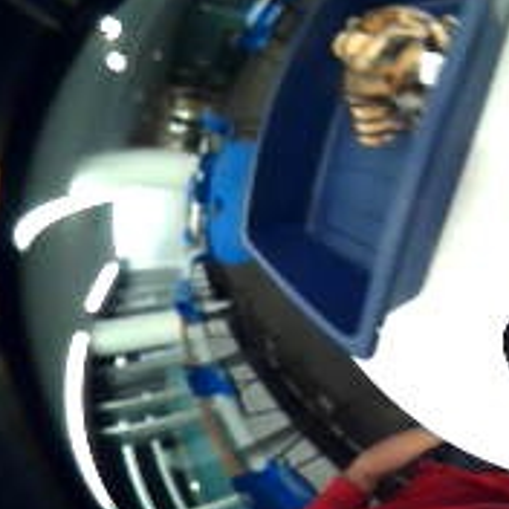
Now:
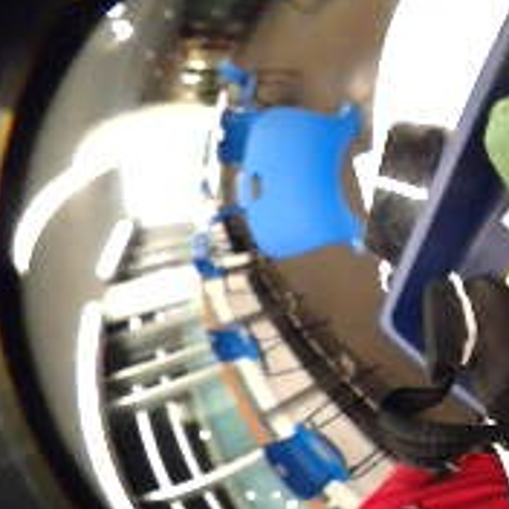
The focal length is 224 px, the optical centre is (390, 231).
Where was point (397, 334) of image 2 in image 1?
[250, 244]
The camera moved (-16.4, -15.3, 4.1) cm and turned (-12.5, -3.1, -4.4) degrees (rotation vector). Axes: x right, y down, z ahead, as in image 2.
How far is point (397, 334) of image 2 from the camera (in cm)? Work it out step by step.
In image 1: (250, 244)
Lens distortion: too large to triangulate
Depth ≈ 21.0 cm
